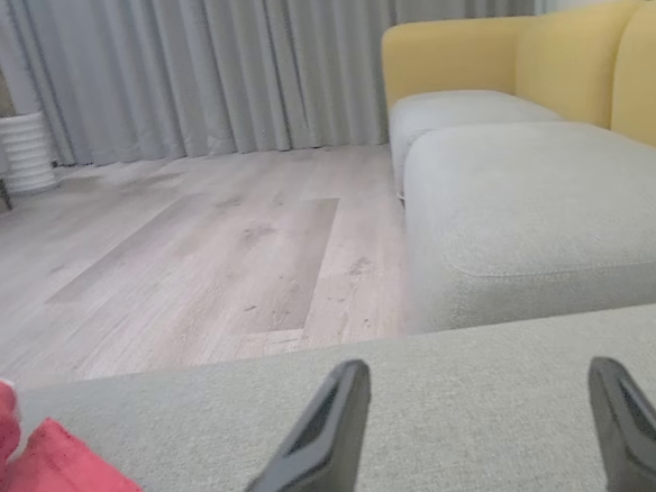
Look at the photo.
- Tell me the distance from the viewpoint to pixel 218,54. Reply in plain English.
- The camera is 3.58 meters from pixel 218,54.
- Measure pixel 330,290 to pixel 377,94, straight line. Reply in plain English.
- ~2.35 meters
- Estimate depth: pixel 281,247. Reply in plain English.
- Estimated at 1.85 meters.
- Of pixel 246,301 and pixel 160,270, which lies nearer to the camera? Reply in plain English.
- I'd say pixel 246,301.
